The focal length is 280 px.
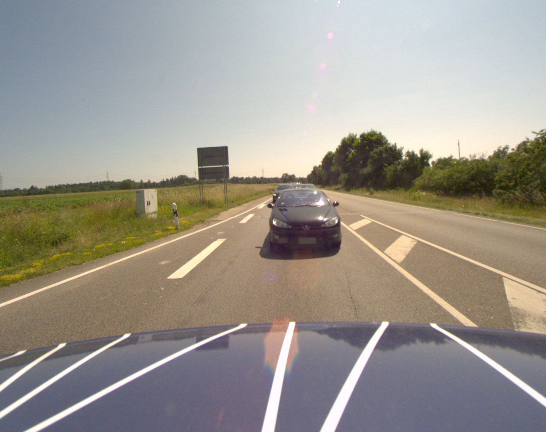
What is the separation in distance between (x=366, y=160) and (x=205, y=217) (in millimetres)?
36383

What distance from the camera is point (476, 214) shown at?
1133cm

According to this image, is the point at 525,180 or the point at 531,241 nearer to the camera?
the point at 531,241

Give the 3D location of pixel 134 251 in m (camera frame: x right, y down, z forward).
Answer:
(-3.64, 0.88, 7.73)

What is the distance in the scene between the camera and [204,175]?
2055 centimetres

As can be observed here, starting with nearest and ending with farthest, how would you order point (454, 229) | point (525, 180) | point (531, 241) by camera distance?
point (531, 241) < point (454, 229) < point (525, 180)

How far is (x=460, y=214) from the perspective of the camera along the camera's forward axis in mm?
12272

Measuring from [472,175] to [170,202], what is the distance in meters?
20.1

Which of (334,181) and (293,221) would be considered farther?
(334,181)

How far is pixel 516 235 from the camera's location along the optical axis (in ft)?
24.3

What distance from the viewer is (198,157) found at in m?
20.5

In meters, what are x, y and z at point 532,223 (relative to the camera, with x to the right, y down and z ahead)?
(8.95, 0.24, 8.90)

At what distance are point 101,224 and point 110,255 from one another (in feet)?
16.0

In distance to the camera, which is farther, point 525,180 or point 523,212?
point 525,180

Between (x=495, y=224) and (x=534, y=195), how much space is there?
612 centimetres

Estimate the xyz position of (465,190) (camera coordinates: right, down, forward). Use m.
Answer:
(14.30, -1.88, 19.30)

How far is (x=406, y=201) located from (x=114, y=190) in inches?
2706

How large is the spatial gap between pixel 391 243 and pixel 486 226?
4.75 meters

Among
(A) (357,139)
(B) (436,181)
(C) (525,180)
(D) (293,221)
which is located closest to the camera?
(D) (293,221)

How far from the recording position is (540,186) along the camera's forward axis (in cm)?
1241

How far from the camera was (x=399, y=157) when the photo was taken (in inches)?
1462

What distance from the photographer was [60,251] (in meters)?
7.88

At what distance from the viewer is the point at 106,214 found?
1265 centimetres
